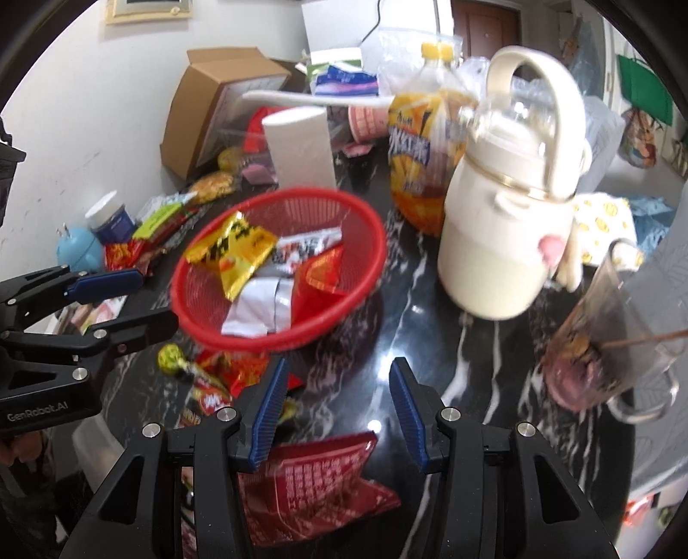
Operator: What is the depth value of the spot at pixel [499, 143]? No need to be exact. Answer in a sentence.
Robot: In camera coordinates, the spot at pixel [499, 143] has a depth of 10 centimeters.
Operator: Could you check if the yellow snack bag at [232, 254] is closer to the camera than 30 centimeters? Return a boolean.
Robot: true
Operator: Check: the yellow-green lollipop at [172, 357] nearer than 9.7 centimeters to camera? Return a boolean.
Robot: false
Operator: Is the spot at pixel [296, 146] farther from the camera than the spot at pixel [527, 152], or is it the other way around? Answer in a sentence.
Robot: As for the spot at pixel [296, 146] and the spot at pixel [527, 152], the farther away is the spot at pixel [296, 146].
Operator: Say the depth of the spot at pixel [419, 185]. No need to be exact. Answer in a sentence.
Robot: The spot at pixel [419, 185] has a depth from the camera of 23 centimeters.
